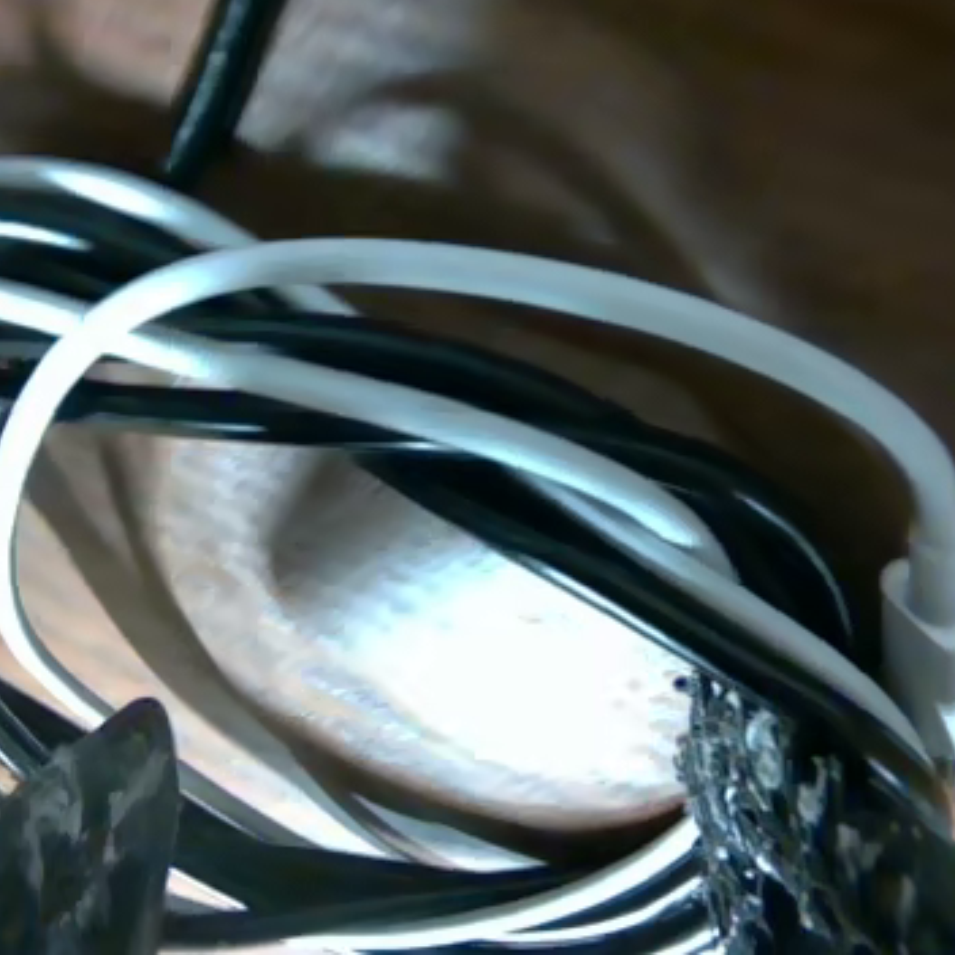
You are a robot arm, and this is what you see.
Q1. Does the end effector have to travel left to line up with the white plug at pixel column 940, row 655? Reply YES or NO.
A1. NO

